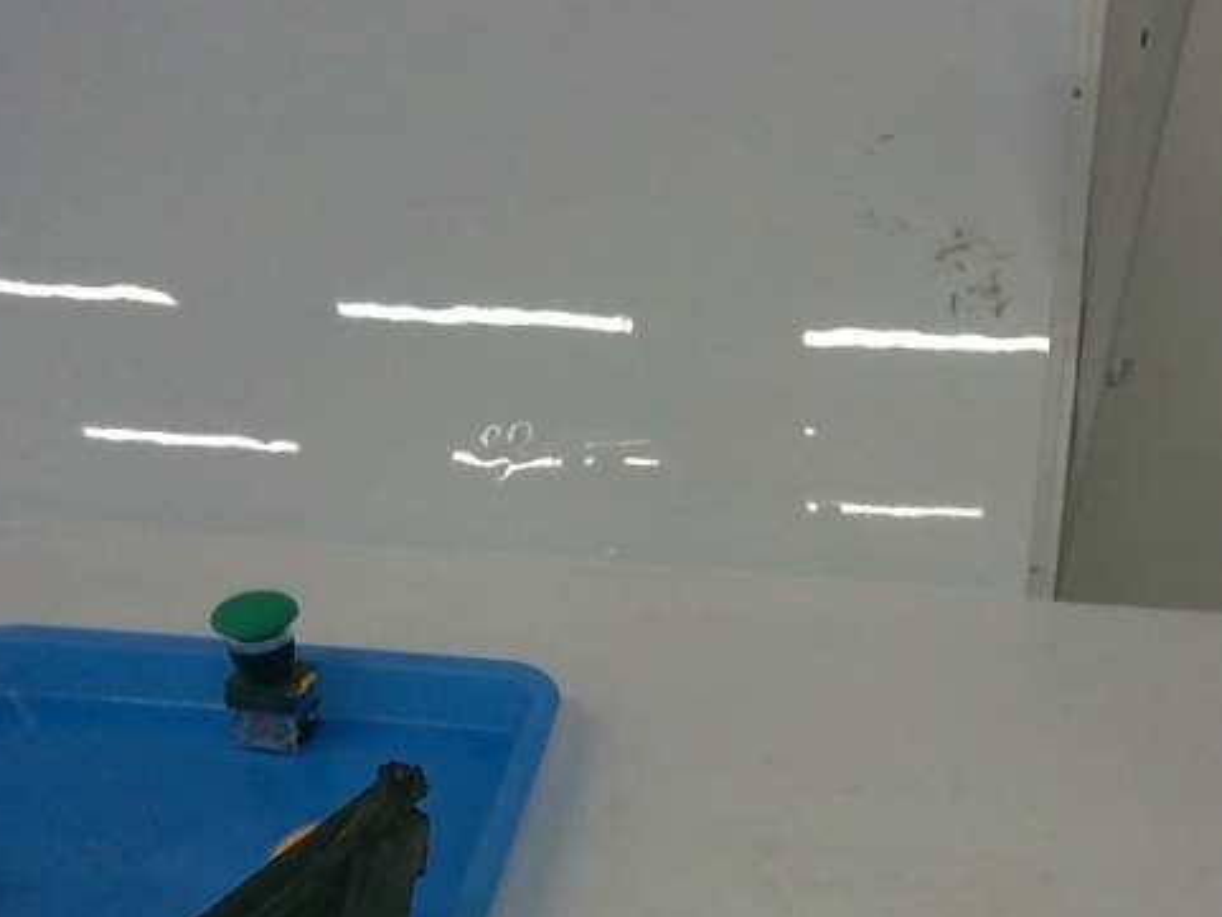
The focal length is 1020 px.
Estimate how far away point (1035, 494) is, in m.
0.698
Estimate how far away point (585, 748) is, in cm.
52.7
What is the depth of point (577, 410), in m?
0.699
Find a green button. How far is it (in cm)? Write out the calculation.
Location: (255, 613)
Edge pixels: (212, 615), (295, 615)
Size in pixels = 295 − 212 = 83 px
True size ≈ 3.9 cm
Depth = focal length × true size ÷ size in pixels = 1020 × 3.9 ÷ 83 = 47.9 cm
